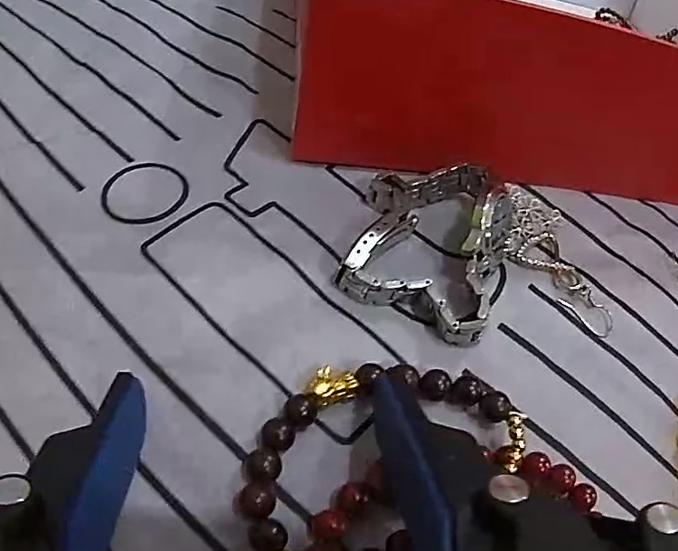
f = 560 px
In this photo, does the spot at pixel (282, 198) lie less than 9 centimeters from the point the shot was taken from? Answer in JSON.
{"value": false}
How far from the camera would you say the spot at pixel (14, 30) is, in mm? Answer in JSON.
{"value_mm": 199}
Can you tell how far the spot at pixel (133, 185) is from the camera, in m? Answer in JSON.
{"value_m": 0.157}
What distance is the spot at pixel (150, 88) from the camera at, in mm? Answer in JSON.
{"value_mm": 187}
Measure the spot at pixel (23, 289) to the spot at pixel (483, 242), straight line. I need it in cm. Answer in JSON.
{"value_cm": 12.5}
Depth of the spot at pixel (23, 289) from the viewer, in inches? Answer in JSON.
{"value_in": 5.1}
